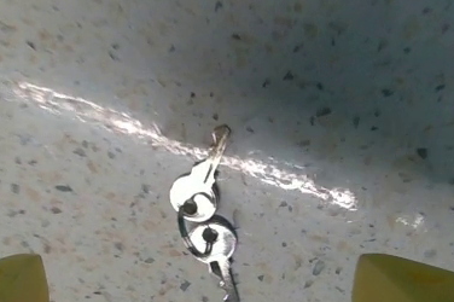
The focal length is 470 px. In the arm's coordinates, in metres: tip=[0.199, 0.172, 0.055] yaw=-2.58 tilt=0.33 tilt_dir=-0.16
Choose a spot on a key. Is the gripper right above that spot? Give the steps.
Key: pixel (203, 191)
Spot straight below the gripper: (236, 189)
Gap right in the picture: about -0.010 m
Gap up in the picture: about -0.001 m
Picture right, in the arm's axes = (cos(yaw), sin(yaw)) = (cos(-2.58), sin(-2.58)) = (-0.846, -0.533)
Picture up, in the arm's axes = (-sin(yaw), cos(yaw)) = (0.533, -0.846)
Move = gap right * picture right + gap up * picture up = -0.010 * (-0.846, -0.533) + (-0.001) * (0.533, -0.846) = (0.008, 0.006) m
Target = tip + move = (0.199, 0.172) + (0.008, 0.006) = (0.207, 0.178) m
Length of the move = sqrt(0.008^2 + 0.006^2) = 0.010 m
Lined up (within 0.02 m)? 0.010 < 0.02, so yes
